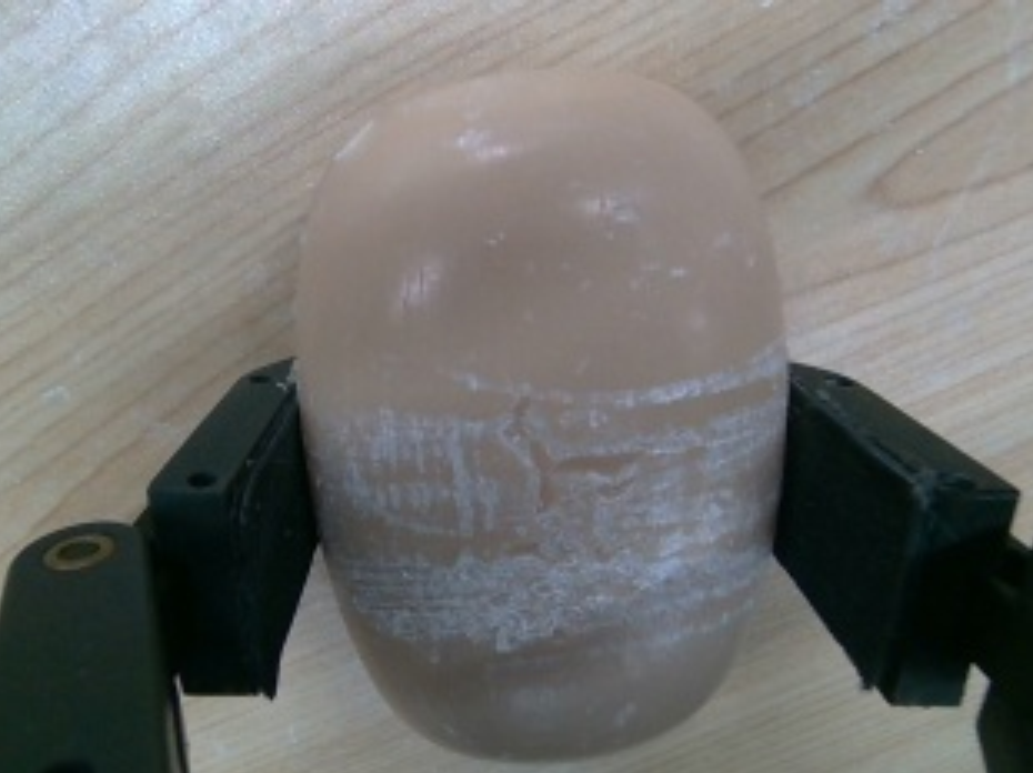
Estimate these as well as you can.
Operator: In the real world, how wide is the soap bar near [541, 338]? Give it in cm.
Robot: 4.9 centimeters.
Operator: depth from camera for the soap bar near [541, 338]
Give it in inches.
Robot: 2.5 inches.
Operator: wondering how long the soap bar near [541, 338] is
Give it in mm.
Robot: 73 millimeters.
